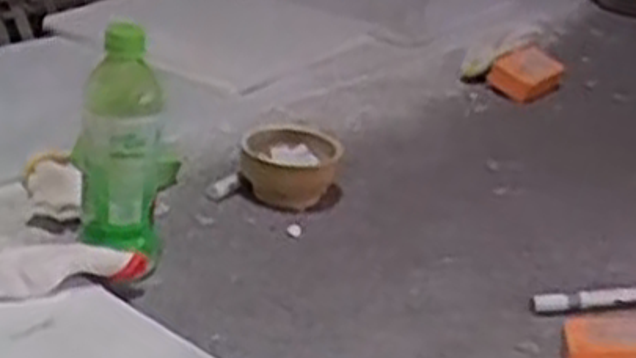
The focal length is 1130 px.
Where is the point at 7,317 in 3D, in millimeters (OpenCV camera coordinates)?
(-230, 103, 832)

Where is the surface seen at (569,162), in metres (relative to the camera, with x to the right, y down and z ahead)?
(0.282, -0.018, 1.263)

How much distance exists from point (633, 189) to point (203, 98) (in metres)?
0.501

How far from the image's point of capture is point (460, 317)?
92.7 centimetres

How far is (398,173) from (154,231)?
35.8cm

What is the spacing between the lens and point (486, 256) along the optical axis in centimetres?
104.6

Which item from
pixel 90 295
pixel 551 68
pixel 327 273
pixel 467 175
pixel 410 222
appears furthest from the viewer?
pixel 551 68

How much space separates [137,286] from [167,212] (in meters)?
0.113

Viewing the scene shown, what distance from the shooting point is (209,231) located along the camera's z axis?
1035 millimetres

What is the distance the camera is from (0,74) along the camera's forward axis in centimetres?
129.1

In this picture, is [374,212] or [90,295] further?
[374,212]

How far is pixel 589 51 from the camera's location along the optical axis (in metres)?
1.725

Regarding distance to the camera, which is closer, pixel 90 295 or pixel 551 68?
pixel 90 295

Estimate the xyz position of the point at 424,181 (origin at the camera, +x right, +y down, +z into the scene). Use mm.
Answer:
(111, 3, 1176)

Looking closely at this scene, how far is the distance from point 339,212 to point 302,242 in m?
0.101

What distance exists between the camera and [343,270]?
0.994m

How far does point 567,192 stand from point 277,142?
31.3cm

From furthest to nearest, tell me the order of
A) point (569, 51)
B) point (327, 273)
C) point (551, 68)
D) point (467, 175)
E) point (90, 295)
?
point (569, 51) > point (551, 68) > point (467, 175) > point (327, 273) > point (90, 295)

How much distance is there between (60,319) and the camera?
838mm

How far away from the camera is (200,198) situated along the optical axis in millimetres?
1105

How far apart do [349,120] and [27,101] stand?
378 millimetres

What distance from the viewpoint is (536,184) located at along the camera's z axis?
1.173 m

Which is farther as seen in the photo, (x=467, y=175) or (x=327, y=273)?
(x=467, y=175)
